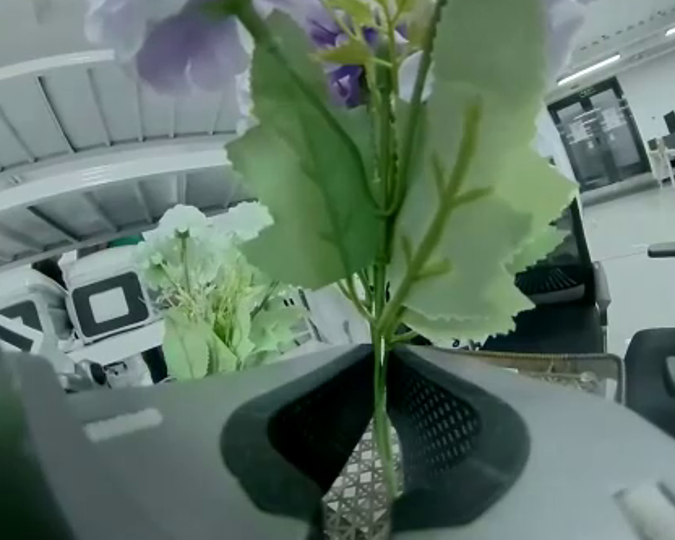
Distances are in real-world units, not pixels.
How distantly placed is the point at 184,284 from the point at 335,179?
16.1 centimetres

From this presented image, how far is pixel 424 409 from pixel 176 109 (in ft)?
4.428

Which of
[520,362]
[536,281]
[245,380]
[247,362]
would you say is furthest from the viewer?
[536,281]

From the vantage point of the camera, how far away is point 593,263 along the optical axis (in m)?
0.664

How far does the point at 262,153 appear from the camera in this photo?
0.085 m

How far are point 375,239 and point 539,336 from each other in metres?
1.095

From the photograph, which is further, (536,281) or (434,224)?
(536,281)

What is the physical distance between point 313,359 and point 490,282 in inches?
2.92

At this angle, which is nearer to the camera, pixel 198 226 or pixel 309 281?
pixel 309 281

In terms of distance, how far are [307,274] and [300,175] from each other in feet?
0.128

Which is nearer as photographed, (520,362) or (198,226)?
(198,226)

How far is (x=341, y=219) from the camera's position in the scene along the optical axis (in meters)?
0.094

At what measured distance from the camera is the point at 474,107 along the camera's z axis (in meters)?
0.056

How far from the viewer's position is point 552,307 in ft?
2.927

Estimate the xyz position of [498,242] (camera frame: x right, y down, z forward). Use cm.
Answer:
(5.3, -0.8, 6.9)

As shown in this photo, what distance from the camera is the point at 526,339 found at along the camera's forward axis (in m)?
0.824

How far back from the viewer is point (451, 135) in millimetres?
64

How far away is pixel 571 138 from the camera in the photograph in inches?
105.63

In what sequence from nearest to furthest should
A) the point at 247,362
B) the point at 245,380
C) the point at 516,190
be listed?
the point at 516,190 → the point at 245,380 → the point at 247,362

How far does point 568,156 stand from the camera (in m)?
2.797

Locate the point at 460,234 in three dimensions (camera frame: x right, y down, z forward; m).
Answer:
(0.041, -0.011, 0.076)

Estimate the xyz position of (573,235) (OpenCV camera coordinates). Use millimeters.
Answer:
(988, -104, 739)

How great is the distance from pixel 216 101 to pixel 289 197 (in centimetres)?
124.8
